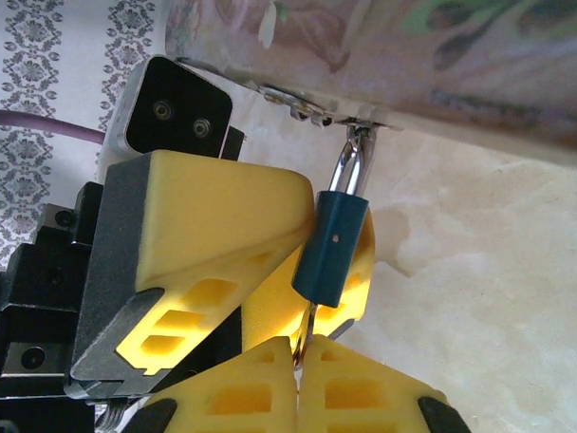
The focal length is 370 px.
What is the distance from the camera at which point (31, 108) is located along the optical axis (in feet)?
1.913

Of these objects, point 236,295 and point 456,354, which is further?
point 456,354

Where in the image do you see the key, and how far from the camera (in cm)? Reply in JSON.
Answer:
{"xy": [304, 338], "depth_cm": 8.7}

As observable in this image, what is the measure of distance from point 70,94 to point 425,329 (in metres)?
0.662

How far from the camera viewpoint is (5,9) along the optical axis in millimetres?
554

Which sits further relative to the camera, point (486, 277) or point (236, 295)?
point (486, 277)

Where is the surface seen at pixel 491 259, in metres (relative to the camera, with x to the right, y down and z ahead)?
(0.064, 0.014, 0.117)

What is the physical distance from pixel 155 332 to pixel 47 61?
664mm

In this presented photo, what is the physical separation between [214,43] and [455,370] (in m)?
0.129

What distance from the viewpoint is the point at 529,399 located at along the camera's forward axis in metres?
0.104

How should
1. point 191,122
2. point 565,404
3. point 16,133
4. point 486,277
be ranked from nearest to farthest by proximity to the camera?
point 565,404
point 486,277
point 191,122
point 16,133

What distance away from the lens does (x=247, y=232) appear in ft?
0.252

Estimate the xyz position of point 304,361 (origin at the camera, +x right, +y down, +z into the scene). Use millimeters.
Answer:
(3, 30, 77)

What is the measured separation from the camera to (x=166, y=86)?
5.98 inches

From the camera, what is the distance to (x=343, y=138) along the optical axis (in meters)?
0.192

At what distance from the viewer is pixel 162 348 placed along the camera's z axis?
9.6 centimetres

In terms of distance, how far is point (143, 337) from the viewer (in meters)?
0.088

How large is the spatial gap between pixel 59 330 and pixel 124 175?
0.061 metres
